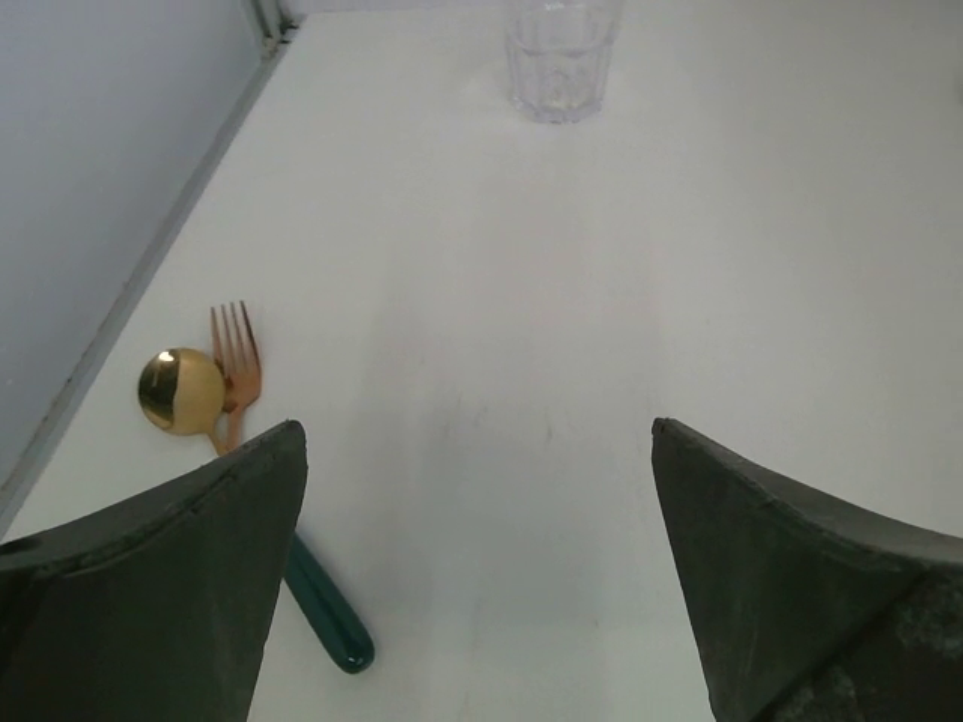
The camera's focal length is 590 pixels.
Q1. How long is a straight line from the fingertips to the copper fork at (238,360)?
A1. 20.9 centimeters

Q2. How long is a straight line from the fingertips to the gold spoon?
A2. 19.1 centimeters

